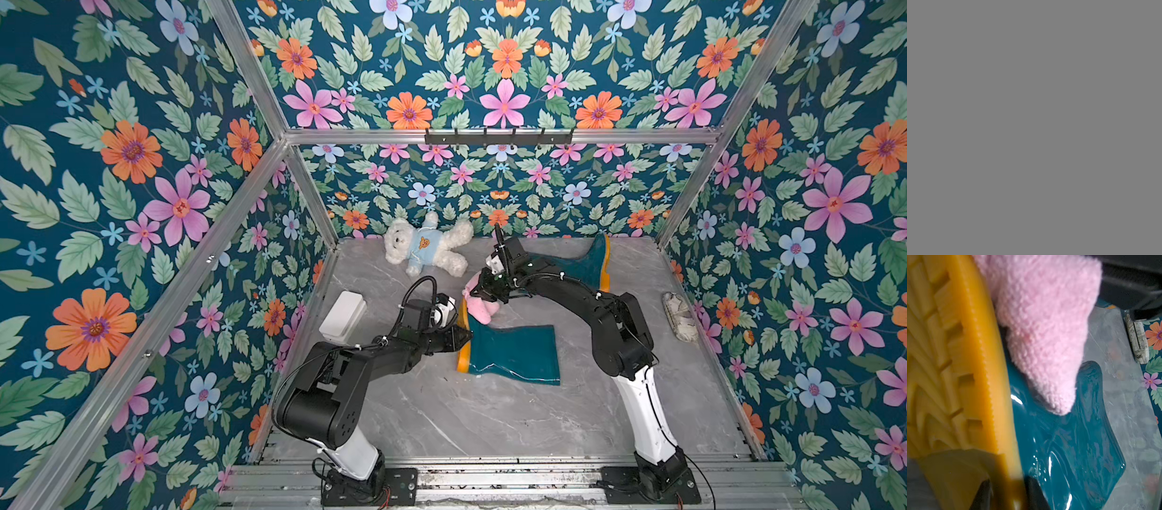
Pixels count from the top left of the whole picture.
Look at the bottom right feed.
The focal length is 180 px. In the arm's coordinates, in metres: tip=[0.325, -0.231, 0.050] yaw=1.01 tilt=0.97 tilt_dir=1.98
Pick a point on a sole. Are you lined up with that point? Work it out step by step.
Sole: at (931, 352)
Where the gripper would land if lowered straight down: (977, 476)
Error right in the image ~ -0.053 m
Error up in the image ~ 0.051 m
Image right, in the arm's axes = (cos(yaw), sin(yaw)) = (cos(1.01), sin(1.01)) = (0.532, 0.847)
Image up, in the arm's axes = (-sin(yaw), cos(yaw)) = (-0.847, 0.532)
Move = error right * image right + error up * image up = -0.053 * (0.532, 0.847) + 0.051 * (-0.847, 0.532) = (-0.071, -0.018) m
Goal = tip + move = (0.325, -0.231) + (-0.071, -0.018) = (0.254, -0.249) m
Distance to move = sqrt((-0.071)**2 + (-0.018)**2) = 0.073 m
Lined up (within 0.02 m)? 0.073 >= 0.02, so no
